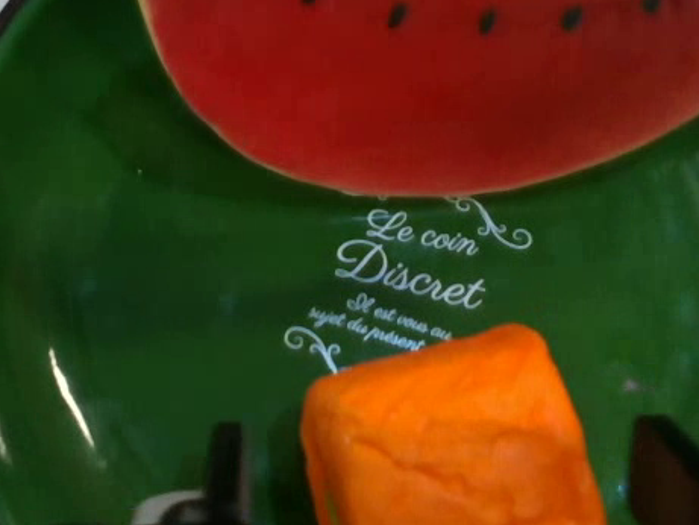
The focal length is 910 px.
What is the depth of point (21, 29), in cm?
21.6
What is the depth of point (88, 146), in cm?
23.6
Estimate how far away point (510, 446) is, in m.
0.171
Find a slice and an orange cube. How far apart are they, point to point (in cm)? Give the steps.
Slice: pixel (435, 66), depth ≈ 19.9 cm
Orange cube: pixel (457, 460), depth ≈ 17.1 cm
Gap across the image ≈ 8.0 cm
Depth gap = 19.9 − 17.1 = 2.8 cm
Straight-line distance = √(gap across the image² + depth gap²) = √(8.0² + 2.8²) = 8.5 cm
